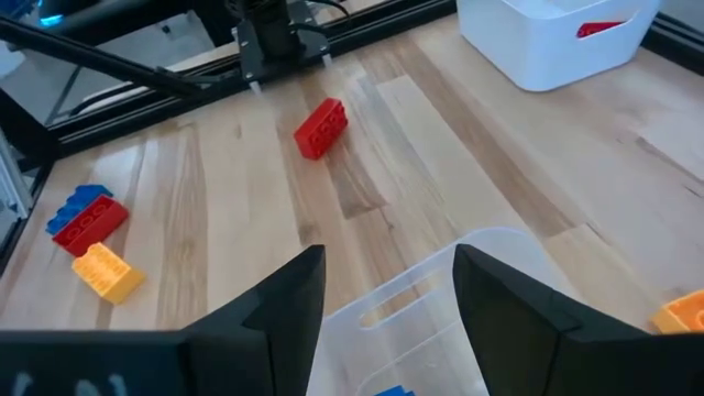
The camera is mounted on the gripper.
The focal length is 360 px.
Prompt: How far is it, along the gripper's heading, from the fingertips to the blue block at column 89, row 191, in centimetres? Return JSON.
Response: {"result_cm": 27.4}

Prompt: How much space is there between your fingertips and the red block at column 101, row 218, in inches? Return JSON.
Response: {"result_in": 14.7}

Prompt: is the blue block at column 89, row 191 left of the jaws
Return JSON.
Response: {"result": true}

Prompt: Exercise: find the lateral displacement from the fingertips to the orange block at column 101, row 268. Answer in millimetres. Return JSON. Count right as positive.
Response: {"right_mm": -242}

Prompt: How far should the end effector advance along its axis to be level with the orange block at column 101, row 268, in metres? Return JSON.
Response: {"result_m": 0.179}

